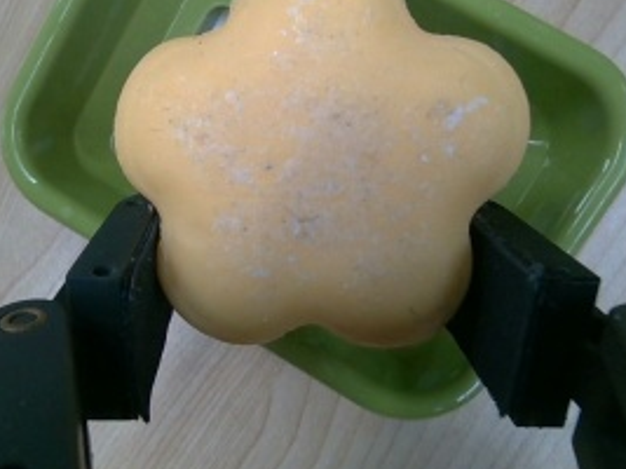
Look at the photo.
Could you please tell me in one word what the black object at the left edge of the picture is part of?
Gripper
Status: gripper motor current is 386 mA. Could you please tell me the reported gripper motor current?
The reported gripper motor current is 386 mA.
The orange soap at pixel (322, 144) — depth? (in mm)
63 millimetres
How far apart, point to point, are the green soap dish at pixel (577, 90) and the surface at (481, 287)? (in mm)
61 millimetres
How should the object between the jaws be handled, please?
Hold it gently but securely.
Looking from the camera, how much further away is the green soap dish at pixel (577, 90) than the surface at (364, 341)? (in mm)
40 millimetres
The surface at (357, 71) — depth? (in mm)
63 millimetres
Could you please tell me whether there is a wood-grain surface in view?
Yes, there is.
